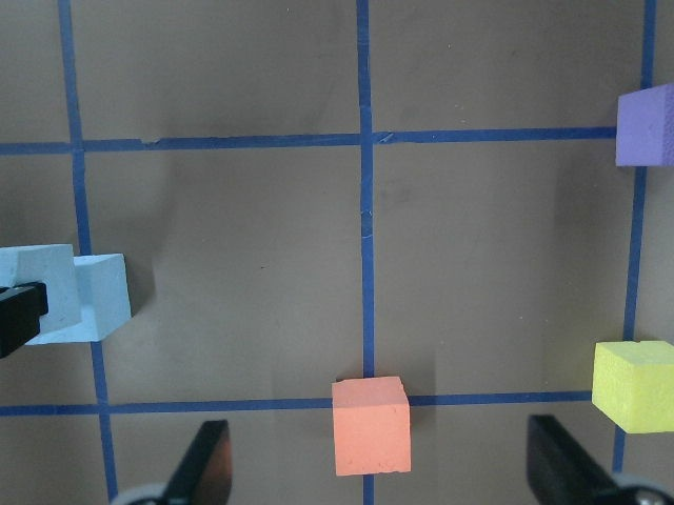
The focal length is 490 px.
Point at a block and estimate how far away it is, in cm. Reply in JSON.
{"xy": [371, 407], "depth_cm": 38.5}
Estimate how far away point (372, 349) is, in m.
0.441
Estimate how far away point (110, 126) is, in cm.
40.7
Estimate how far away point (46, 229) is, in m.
0.420
